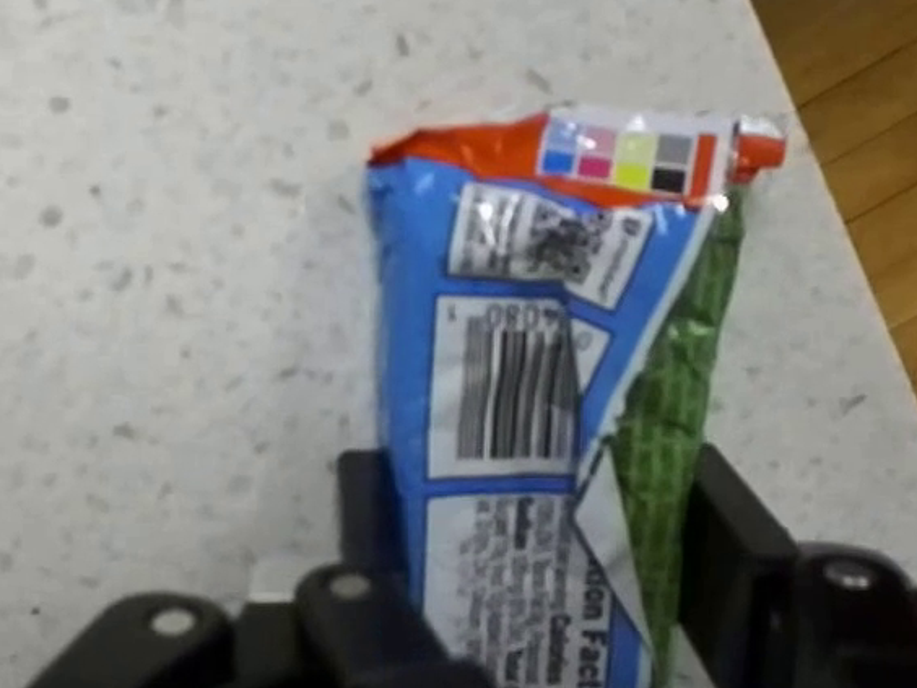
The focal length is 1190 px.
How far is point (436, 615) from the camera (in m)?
0.150
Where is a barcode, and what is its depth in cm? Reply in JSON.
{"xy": [517, 423], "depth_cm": 14.3}
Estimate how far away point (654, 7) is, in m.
0.154
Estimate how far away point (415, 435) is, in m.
0.144
